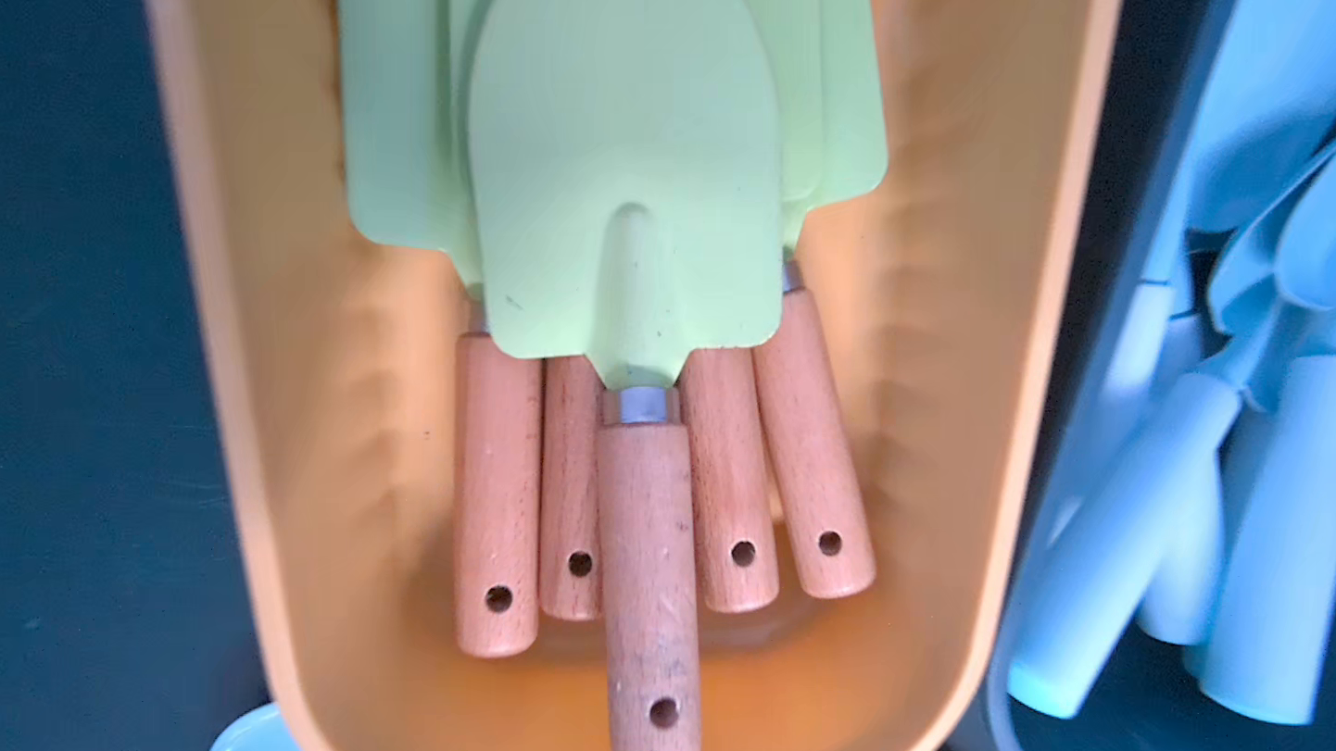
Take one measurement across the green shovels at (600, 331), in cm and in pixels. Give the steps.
Physical size ≈ 6.9 cm
Edge pixels: (498, 336), (775, 323)
Apparent size = √((775 - 498)² + (336 - 323)²) = 277 px
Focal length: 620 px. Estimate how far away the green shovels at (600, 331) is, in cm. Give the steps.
Distance = focal length · physical size / apparent size = 620 · 6.9 / 277 = 15.4 cm
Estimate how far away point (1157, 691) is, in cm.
23.0
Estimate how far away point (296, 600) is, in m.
0.129
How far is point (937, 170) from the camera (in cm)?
15.7
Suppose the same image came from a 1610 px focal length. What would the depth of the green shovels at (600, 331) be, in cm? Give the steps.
Distance = focal length · physical size / apparent size = 1610 · 6.9 / 277 = 40.1 cm
